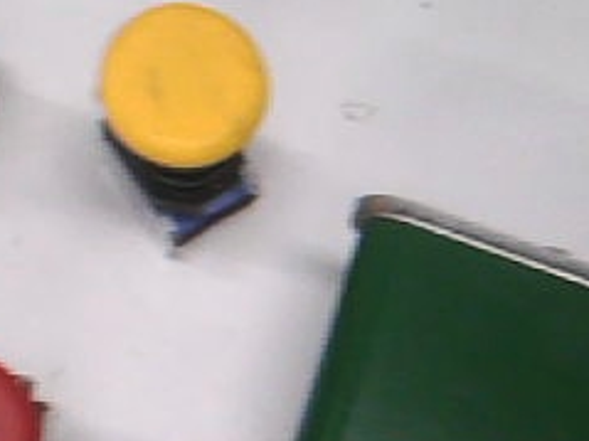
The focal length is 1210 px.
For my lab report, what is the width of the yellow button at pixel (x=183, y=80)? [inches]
1.4
